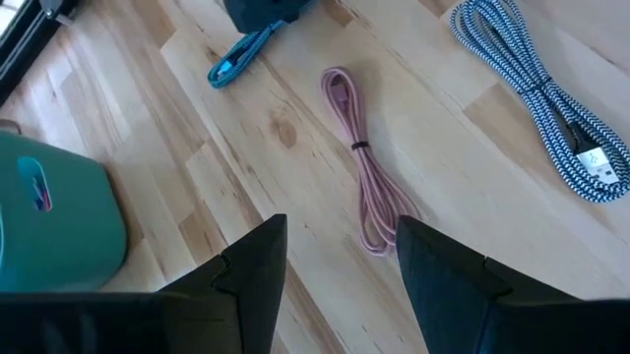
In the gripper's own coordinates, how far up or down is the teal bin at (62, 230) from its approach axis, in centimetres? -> 8.6 centimeters down
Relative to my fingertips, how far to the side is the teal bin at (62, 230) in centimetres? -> 24.2 centimeters to the left
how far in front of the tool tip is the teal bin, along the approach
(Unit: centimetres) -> 15.6 centimeters
